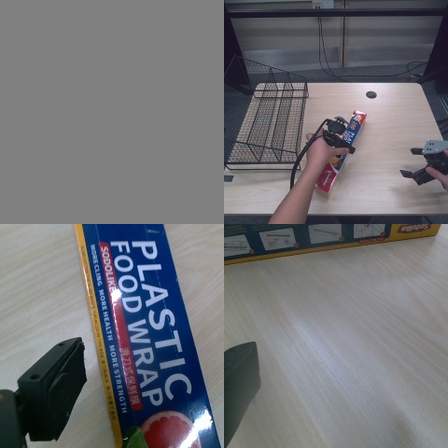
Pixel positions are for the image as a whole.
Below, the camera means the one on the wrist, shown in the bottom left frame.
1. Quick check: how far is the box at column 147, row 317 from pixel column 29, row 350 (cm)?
9.2 centimetres
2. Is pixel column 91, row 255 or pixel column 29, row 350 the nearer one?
pixel column 91, row 255
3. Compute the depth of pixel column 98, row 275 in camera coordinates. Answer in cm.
10.3 centimetres
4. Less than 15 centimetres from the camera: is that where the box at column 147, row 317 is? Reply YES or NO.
YES
